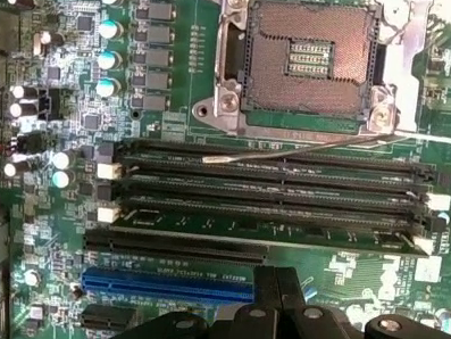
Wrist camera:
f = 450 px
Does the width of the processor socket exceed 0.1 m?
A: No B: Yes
A
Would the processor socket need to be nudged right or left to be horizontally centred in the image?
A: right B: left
B
